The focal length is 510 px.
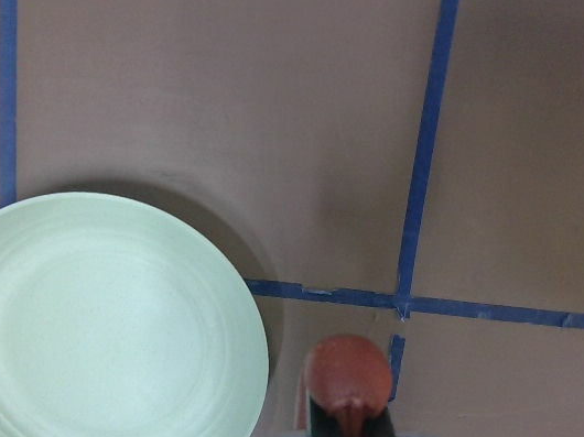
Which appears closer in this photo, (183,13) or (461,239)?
(183,13)

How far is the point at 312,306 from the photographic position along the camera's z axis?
0.316 meters

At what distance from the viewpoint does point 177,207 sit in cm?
30.6

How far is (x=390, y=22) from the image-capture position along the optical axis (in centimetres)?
28.7

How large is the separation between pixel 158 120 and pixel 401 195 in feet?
0.488

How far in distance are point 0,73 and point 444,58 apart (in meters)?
0.251

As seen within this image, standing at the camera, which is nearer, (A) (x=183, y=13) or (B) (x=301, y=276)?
(A) (x=183, y=13)

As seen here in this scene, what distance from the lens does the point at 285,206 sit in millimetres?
305

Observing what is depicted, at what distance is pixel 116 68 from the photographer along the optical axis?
292mm

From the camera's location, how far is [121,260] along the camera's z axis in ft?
1.000

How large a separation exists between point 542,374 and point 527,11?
0.730 feet

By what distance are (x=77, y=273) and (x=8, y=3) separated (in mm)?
155

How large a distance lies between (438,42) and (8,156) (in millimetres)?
255

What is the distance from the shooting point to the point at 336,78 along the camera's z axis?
0.292 metres

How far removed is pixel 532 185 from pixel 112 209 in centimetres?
24.4

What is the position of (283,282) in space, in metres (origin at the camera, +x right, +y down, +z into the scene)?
(-0.005, 0.039, 0.313)

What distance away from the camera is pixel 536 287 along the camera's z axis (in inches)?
12.35

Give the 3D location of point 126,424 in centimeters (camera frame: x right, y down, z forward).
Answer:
(-10.5, 13.1, 32.4)

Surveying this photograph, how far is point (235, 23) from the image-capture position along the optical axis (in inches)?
11.32

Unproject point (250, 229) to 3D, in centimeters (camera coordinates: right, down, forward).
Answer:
(-2.5, 0.7, 30.8)

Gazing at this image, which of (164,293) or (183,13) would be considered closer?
(183,13)
